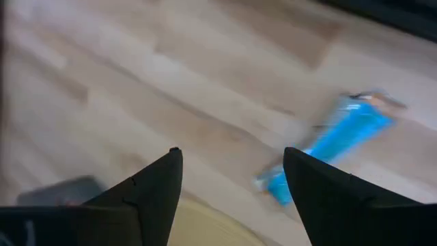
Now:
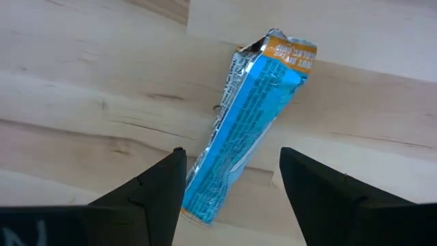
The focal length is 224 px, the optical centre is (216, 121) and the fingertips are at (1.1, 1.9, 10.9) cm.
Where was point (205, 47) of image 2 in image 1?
[321, 85]
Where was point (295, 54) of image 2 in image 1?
[389, 106]
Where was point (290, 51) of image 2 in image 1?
[387, 104]
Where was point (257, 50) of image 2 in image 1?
[360, 97]
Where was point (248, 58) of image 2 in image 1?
[353, 98]
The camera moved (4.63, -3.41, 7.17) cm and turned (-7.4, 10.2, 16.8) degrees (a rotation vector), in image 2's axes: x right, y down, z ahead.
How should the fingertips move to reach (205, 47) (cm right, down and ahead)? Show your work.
Same point in image 1: (321, 85)
Lens distortion: small
With the camera's turn undone = (321, 85) rotated by (7.4, -10.2, -16.8) degrees = (261, 35)
Disparity in x = 261 - 205 = 56 px
Pixels from centre = 261 - 216 = 45 px
Depth = (focal length * move right - pixels from centre * move ahead) / disparity = (224 * 4.63 - 45 * 7.17) / 56 = (1037.12 - 322.65) / 56 = 714.47 / 56 = 12.8 cm
Right of the camera = (x - centre x) * depth / focal length = (205 - 216) * 12.8 / 224 = -0.6 cm
Down from the camera = (y - centre y) * depth / focal length = (47 - 121) * 12.8 / 224 = -4.2 cm
From the fingertips = (right, down, depth) - fingertips = (-0.6, -4.2, 12.8) - (1.1, 1.9, 10.9) = (-1.7, -6.1, 1.9) cm
If I closed now, would that point be between the fingertips? no
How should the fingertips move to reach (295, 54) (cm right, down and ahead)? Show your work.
Same point in image 1: (389, 106)
Lens distortion: small, but the point shifts too little to triangulate reliably
Depth by eye ~ 9.6 cm
Right of the camera = (x - centre x) * depth / focal length = (295 - 216) * 9.6 / 224 = 3.4 cm
Down from the camera = (y - centre y) * depth / focal length = (54 - 121) * 9.6 / 224 = -2.9 cm
From the fingertips = (right, down, depth) - fingertips = (3.4, -2.9, 9.6) - (1.1, 1.9, 10.9) = (2.3, -4.8, -1.3) cm
If I closed now, would that point be between the fingertips? no
